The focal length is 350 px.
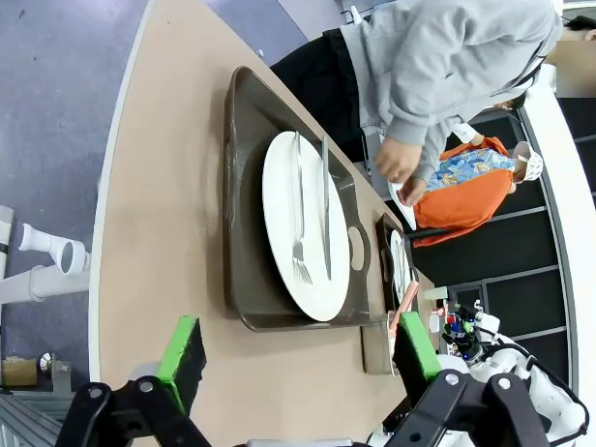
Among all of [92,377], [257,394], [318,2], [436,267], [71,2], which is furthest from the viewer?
[436,267]

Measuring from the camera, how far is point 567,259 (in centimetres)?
367.3

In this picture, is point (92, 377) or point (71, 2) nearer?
point (92, 377)

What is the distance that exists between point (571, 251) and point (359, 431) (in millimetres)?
4627

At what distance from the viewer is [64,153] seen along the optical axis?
999mm

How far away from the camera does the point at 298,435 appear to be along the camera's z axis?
0.369 m

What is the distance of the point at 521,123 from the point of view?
421.8 centimetres

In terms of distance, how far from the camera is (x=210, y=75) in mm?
358

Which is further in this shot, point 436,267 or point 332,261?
point 436,267

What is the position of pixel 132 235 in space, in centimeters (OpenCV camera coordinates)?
(-12.0, 0.9, 23.4)

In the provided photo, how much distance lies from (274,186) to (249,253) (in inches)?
3.48

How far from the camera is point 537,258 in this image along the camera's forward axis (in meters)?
4.135

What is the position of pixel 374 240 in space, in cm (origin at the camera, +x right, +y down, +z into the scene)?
(18.9, 4.2, 85.0)

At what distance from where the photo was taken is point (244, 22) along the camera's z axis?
6.945ft

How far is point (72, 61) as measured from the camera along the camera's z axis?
1.039 m

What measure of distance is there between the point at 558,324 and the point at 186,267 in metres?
5.304

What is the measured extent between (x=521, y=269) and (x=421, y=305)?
3.136 meters

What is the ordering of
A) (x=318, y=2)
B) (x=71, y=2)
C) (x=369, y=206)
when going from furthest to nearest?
(x=318, y=2) → (x=71, y=2) → (x=369, y=206)

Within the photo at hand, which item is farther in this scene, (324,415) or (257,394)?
(324,415)

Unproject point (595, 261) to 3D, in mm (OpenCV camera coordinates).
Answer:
(3875, 488, 3370)

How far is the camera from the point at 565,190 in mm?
3709

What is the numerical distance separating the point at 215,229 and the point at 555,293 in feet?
17.151

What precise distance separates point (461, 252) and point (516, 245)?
0.828m
